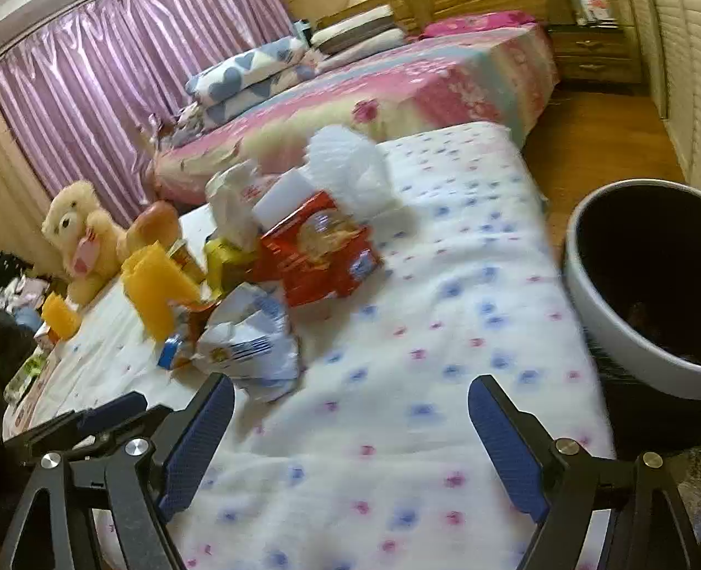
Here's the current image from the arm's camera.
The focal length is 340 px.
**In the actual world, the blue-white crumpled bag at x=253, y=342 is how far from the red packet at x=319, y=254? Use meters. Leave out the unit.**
0.08

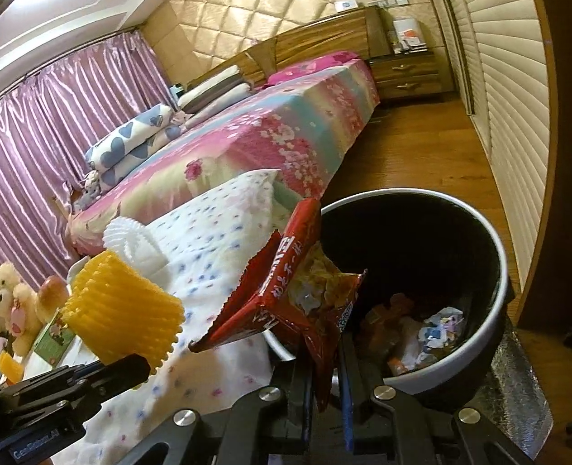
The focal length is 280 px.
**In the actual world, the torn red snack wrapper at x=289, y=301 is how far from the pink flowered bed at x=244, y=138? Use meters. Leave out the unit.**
0.73

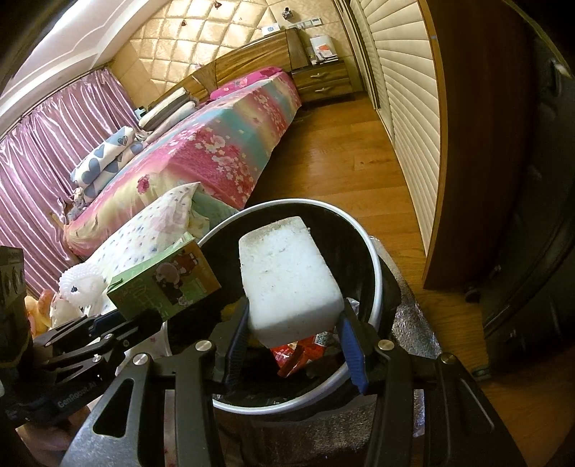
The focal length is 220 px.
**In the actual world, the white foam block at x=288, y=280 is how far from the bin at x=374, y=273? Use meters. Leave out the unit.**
0.07

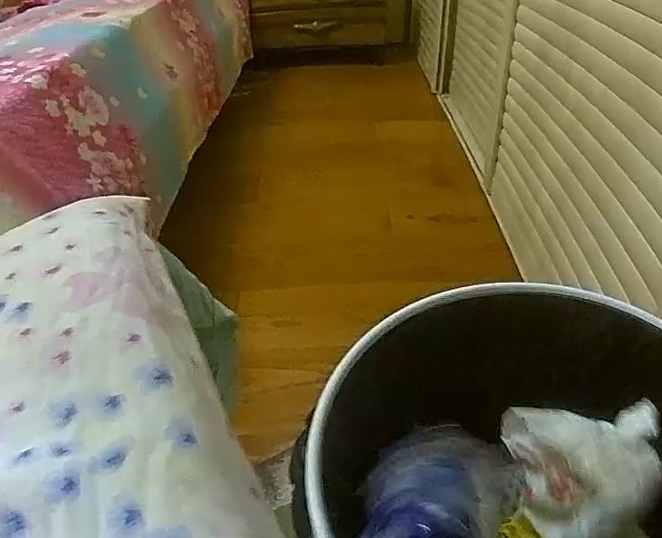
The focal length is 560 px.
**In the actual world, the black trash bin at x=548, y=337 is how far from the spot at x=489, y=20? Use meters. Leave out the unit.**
1.19

